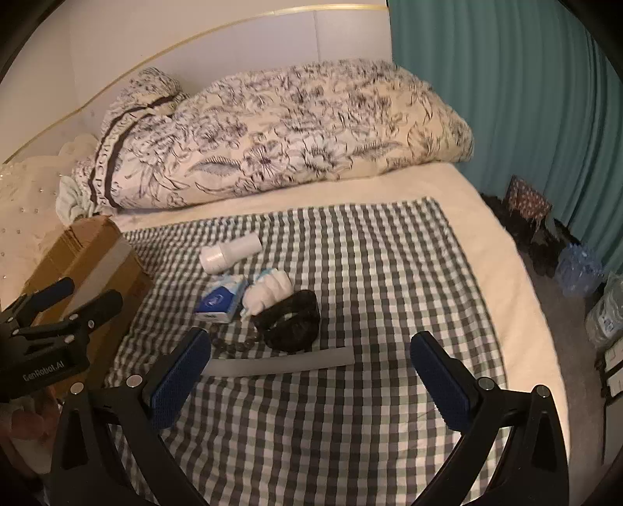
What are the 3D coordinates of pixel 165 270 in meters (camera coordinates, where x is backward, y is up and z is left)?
(-0.385, -0.017, 0.268)

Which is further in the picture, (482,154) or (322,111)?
(482,154)

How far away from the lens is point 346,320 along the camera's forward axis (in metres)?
0.278

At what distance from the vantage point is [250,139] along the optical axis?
0.465 metres

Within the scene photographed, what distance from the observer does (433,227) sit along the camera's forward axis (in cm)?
34.3

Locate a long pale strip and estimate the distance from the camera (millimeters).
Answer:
(280, 364), 248 millimeters

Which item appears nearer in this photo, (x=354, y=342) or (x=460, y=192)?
(x=354, y=342)

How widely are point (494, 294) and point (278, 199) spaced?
43.0cm

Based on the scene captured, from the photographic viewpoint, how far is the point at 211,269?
1.132 feet

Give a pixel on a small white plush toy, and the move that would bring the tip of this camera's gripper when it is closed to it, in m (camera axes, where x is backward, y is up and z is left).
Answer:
[269,292], offset (-0.148, 0.000, 0.050)

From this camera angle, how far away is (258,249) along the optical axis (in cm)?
37.4

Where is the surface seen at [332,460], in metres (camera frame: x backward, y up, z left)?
(-0.168, -0.187, -0.020)

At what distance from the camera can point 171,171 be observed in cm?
46.4

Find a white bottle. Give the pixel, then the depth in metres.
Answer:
[230, 252], 0.355 metres

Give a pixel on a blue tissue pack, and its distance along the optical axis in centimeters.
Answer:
(220, 302), 28.8 centimeters

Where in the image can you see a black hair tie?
[292, 321]

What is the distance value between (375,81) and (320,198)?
391 mm

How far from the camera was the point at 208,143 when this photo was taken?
45.8 cm

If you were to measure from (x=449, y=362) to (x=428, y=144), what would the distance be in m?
0.547

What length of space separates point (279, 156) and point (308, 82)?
32.6 centimetres

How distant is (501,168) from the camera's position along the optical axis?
109.9 centimetres

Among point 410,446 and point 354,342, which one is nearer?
point 410,446

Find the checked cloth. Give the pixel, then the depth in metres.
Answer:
[389,249], 0.334 metres
